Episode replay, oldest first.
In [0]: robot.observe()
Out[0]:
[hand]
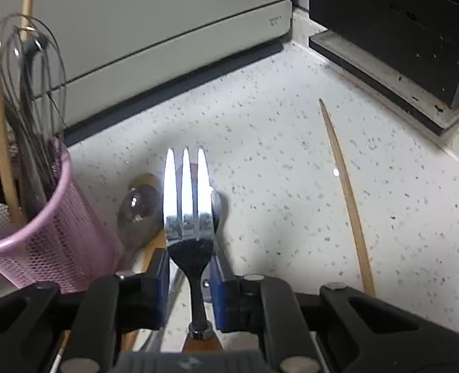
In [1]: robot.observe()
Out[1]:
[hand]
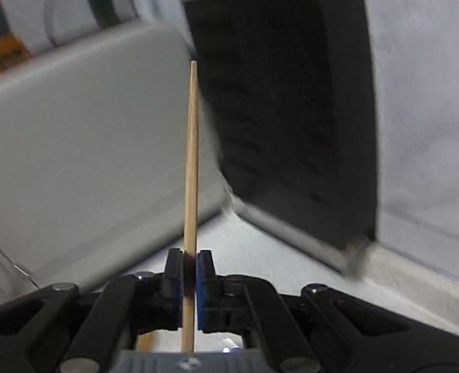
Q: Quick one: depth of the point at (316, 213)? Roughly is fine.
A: 320 millimetres
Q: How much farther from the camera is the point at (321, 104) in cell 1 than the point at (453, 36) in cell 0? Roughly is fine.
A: 54 millimetres
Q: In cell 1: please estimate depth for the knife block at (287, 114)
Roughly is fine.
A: 288 millimetres
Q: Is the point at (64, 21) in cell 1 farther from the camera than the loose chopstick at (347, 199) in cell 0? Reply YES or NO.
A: YES
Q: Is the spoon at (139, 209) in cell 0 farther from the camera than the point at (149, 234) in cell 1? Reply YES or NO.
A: NO
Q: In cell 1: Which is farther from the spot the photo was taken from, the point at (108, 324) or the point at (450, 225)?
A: The point at (450, 225)
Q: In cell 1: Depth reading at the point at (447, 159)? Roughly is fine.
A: 246 millimetres
